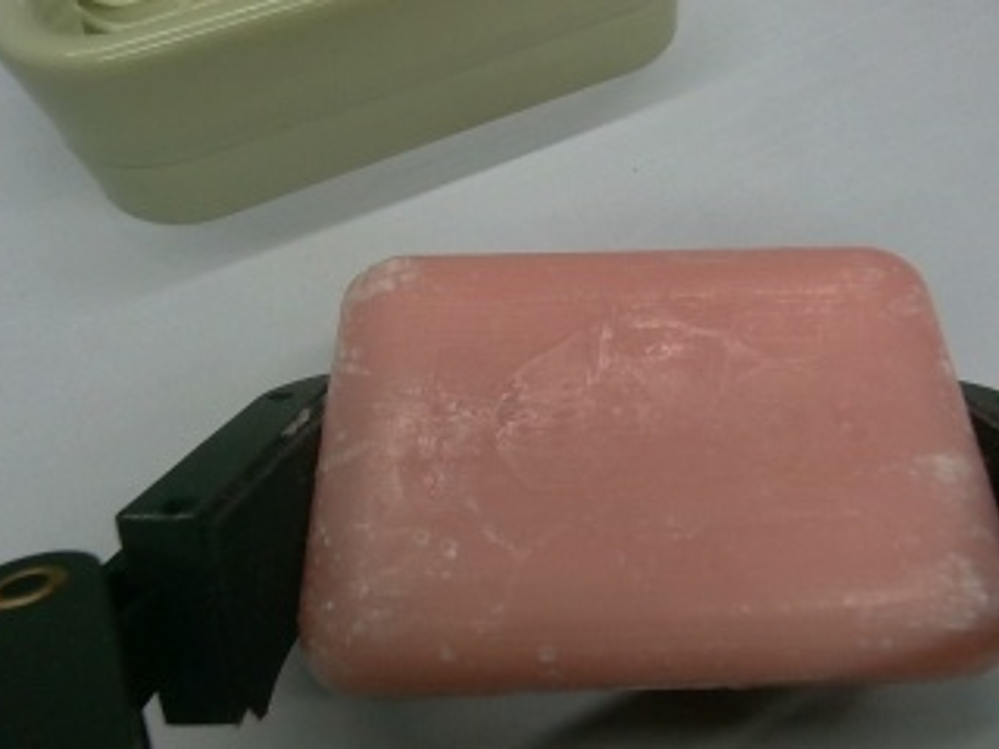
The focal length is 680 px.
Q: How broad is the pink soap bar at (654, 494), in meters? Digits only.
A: 0.05
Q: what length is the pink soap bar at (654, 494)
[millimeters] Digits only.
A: 69
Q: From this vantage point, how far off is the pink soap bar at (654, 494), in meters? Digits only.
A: 0.07
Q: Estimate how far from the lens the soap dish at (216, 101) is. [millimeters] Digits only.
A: 109
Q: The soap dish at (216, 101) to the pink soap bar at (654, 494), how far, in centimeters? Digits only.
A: 10
